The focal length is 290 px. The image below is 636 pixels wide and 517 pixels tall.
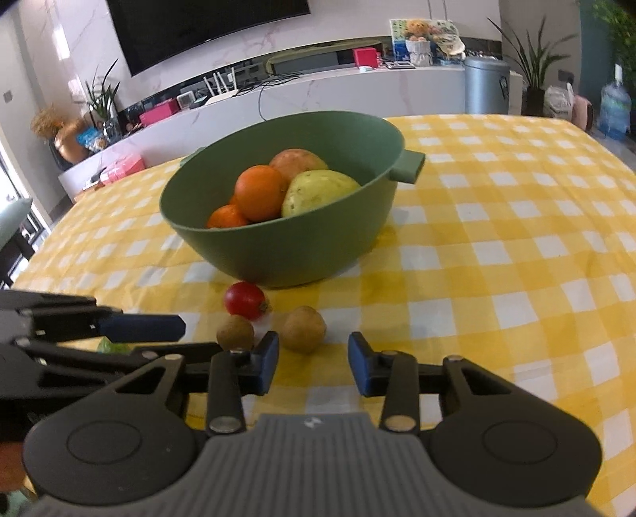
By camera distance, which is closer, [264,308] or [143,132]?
[264,308]

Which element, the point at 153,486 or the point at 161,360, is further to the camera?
the point at 161,360

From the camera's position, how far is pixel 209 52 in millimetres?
1409

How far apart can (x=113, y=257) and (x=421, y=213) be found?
363 mm

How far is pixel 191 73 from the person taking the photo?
1.51 metres

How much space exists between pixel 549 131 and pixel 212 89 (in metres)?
1.83

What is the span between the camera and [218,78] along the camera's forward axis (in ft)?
4.96

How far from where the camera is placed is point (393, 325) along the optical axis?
18.5cm

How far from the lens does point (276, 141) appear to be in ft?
0.96

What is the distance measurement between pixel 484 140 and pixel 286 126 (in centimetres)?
27.8

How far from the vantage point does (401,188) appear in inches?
11.46

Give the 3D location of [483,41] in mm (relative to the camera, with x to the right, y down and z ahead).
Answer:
(1060, -1409, 1219)

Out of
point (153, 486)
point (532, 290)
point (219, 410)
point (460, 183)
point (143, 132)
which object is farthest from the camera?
point (143, 132)

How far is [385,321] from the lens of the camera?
7.40 inches

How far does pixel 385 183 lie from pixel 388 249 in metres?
0.08

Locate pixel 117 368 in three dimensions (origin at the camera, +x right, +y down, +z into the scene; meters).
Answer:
(-0.080, 0.041, 0.097)

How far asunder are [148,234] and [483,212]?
0.38 meters

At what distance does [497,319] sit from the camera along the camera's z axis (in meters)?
0.17

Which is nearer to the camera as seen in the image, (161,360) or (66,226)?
(161,360)

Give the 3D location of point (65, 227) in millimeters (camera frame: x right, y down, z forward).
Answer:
(-529, -85, 468)

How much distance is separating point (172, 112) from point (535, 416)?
212.0 centimetres

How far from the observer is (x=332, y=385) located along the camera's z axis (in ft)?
0.54

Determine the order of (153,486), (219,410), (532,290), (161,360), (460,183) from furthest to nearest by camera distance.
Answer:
(460,183), (532,290), (161,360), (219,410), (153,486)
